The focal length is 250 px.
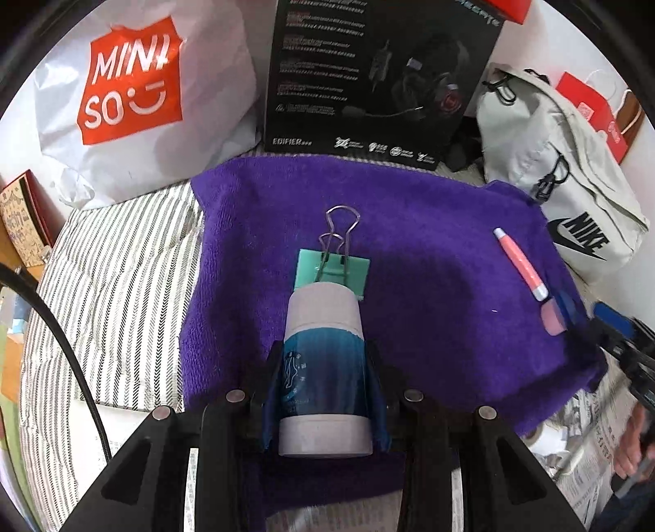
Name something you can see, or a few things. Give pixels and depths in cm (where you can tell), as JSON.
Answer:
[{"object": "purple towel", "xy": [430, 287], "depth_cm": 16.9}, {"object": "white Miniso bag", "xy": [135, 94]}, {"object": "black headset box", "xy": [377, 74], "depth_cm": 16.6}, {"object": "teal binder clip", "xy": [333, 272], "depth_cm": 14.4}]

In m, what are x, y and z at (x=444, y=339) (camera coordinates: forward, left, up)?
(0.149, -0.079, -0.036)

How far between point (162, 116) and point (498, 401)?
302 mm

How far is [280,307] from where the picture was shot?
0.143 metres

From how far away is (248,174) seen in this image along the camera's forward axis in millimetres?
160

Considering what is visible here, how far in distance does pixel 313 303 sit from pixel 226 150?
0.188 m

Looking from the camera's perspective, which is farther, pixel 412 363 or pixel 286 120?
pixel 286 120

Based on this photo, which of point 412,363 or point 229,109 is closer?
point 412,363

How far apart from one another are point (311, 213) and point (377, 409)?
5.65 inches

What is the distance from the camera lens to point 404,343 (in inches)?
5.67

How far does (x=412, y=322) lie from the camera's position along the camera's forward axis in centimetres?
15.2

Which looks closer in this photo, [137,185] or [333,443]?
[333,443]

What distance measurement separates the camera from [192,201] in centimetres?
18.6

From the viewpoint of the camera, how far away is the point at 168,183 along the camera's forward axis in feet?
0.600

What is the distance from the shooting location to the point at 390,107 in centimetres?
19.8

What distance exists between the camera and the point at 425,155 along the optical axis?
0.253 metres

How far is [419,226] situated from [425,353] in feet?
0.359

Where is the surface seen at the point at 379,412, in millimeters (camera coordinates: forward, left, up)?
(76, -19, -44)
